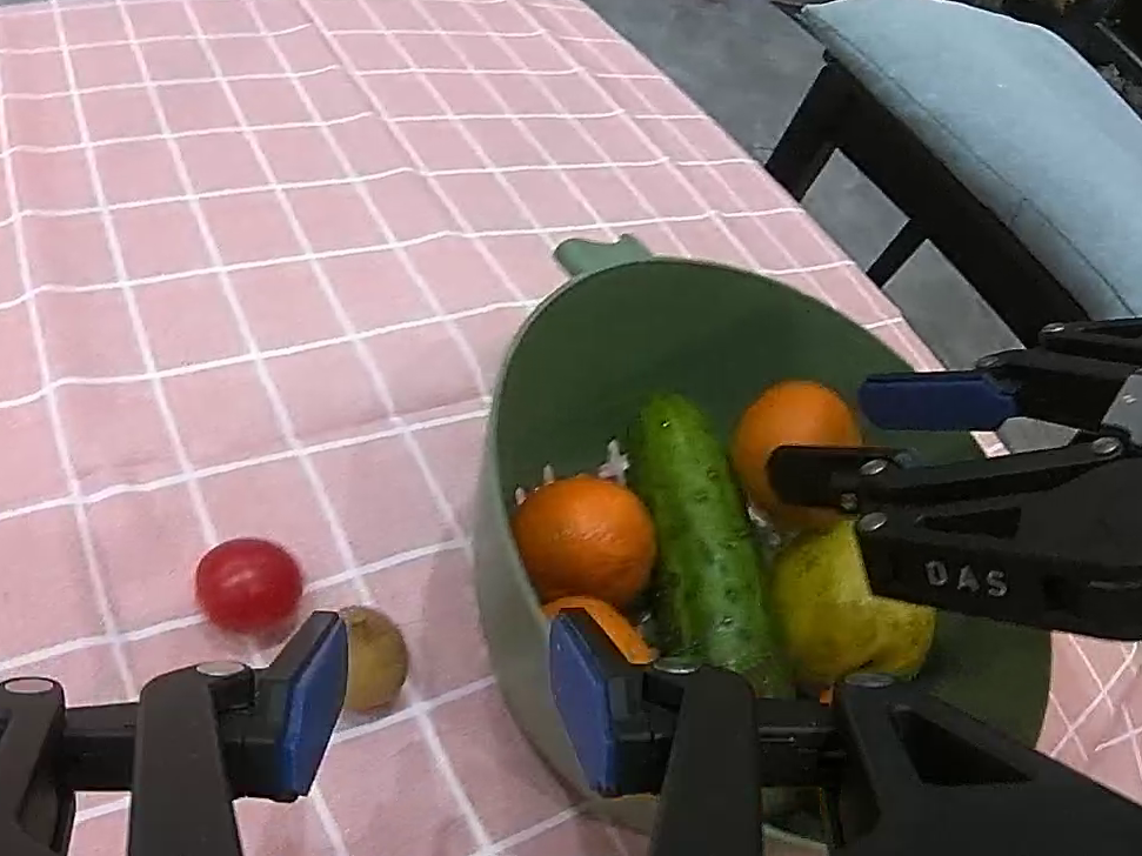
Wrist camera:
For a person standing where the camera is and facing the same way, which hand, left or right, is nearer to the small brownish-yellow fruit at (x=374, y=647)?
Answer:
left
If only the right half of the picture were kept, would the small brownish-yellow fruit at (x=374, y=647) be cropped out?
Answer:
yes
